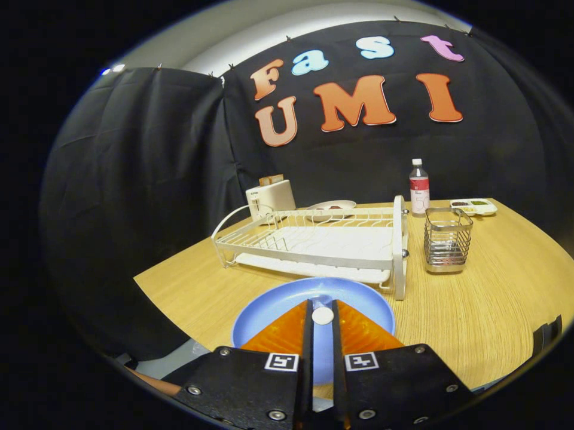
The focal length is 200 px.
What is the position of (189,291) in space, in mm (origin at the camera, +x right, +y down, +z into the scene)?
(-229, 189, 372)

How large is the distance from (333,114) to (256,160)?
53.8 centimetres

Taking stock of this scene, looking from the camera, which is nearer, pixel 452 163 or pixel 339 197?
pixel 452 163

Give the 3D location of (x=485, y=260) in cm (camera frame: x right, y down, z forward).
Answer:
(33.4, 8.7, 19.5)

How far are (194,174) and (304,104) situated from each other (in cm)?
73.6

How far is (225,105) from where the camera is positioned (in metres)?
1.09

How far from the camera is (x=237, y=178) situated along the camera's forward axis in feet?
3.91

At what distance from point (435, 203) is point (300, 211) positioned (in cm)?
49.7

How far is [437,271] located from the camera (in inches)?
8.89

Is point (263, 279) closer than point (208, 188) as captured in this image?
Yes

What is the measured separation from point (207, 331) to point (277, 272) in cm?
19.0

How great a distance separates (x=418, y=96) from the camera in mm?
515

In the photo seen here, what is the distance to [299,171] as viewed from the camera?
97.3 cm

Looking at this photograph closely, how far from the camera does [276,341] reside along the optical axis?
0.09 m

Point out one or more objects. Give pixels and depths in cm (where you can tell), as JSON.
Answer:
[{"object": "white rack", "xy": [315, 245], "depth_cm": 45.7}, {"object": "small white spoon", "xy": [322, 316]}, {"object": "bottle", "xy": [419, 189], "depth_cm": 45.3}, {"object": "table", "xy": [500, 298]}, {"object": "wire basket", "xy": [446, 239]}, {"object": "blue plate", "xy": [279, 304], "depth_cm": 25.7}]

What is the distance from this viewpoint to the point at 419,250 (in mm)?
317

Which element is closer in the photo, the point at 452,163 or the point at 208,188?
the point at 452,163

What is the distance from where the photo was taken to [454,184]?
569mm
